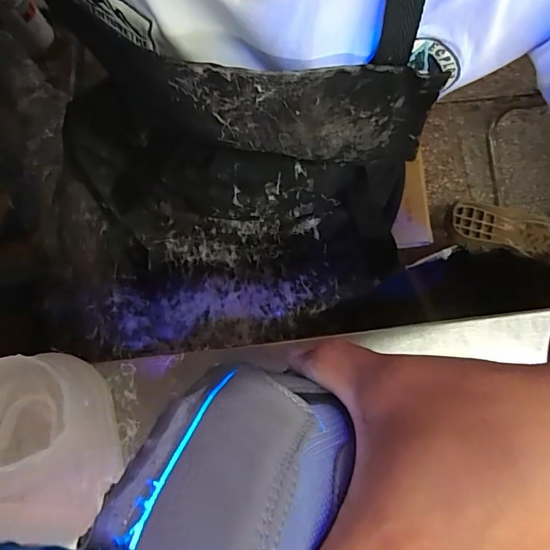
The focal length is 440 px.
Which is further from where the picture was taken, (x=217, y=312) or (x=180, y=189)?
(x=217, y=312)

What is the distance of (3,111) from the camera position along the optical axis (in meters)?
1.085

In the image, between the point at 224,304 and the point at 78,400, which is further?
the point at 224,304

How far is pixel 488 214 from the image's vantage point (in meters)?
0.783

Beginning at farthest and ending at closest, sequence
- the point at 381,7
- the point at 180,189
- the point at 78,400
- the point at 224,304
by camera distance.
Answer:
the point at 224,304 → the point at 180,189 → the point at 78,400 → the point at 381,7

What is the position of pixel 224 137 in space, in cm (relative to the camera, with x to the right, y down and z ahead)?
(-3.6, -9.7, 30.6)

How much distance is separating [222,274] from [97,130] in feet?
0.689

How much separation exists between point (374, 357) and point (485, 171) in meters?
1.185

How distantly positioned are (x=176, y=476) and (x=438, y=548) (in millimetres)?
86

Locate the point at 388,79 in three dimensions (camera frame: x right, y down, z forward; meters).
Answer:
(0.066, -0.113, 0.249)

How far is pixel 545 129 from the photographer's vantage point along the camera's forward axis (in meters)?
1.200

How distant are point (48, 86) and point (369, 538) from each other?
1.274 meters

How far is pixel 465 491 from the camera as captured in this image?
0.140 m

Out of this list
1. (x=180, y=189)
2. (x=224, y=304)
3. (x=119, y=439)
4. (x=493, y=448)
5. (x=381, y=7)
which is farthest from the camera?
(x=224, y=304)

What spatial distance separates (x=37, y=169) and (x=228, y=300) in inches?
31.42

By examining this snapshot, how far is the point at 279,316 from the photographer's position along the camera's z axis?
480 millimetres

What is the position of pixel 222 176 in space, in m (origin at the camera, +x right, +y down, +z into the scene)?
(-0.048, -0.090, 0.401)

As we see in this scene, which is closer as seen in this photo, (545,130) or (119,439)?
(119,439)

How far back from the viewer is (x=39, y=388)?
1.061 feet

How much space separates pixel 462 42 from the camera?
0.232 meters

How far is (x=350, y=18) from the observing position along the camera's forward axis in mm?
222

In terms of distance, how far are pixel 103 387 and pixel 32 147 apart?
3.020 feet

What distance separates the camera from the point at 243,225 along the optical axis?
18.66 inches
